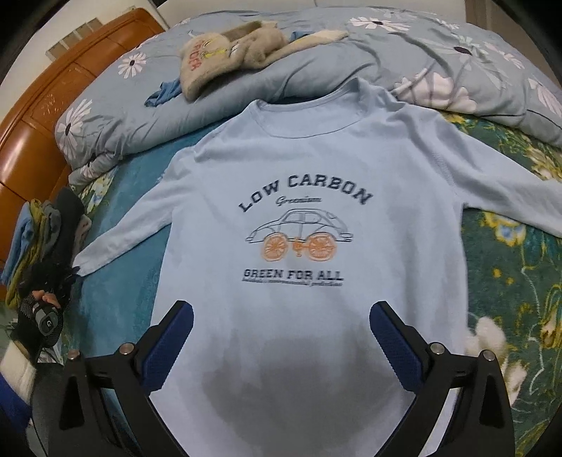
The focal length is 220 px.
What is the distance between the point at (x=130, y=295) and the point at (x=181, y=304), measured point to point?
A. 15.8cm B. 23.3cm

B. 23.3cm

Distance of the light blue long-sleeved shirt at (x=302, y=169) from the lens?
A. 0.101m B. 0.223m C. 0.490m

B. 0.223m

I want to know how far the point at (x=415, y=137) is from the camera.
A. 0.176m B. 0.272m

A. 0.176m

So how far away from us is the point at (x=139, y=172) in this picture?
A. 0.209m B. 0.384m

B. 0.384m

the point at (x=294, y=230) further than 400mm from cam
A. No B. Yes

A. No

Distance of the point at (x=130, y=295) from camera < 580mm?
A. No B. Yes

B. Yes

